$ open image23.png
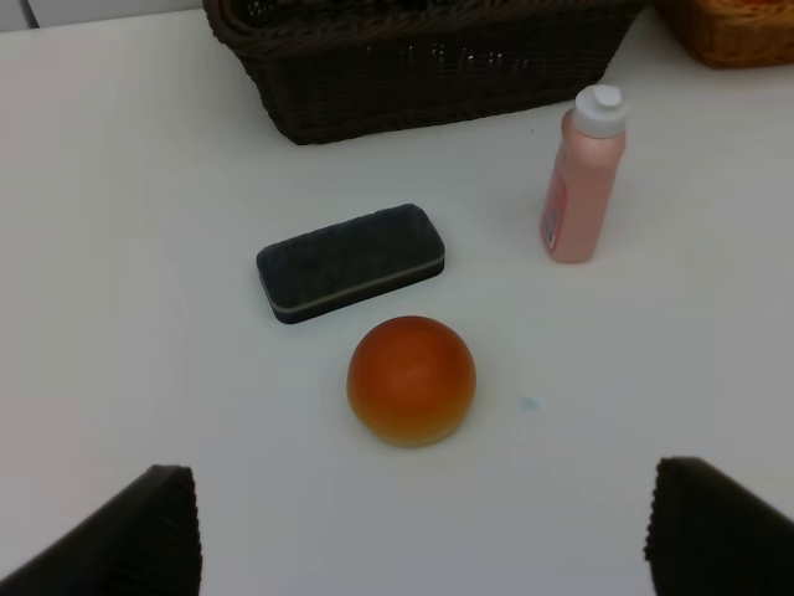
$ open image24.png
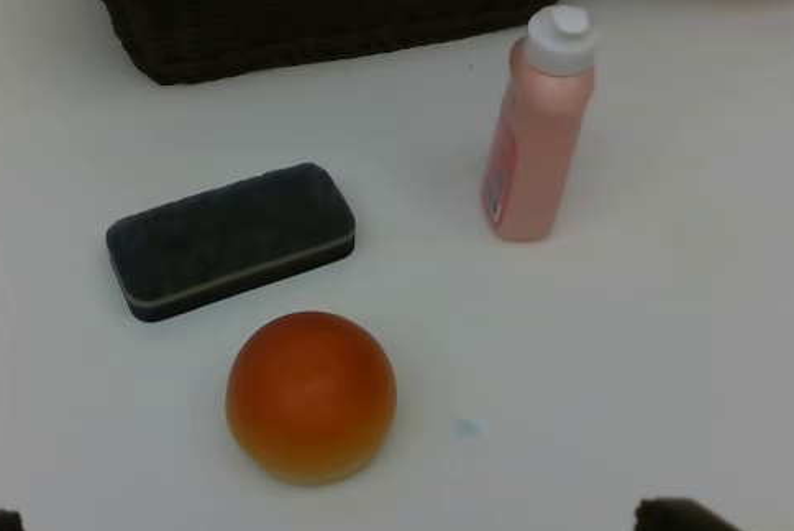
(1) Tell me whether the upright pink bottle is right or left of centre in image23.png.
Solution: right
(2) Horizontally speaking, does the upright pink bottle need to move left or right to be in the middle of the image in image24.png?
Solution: left
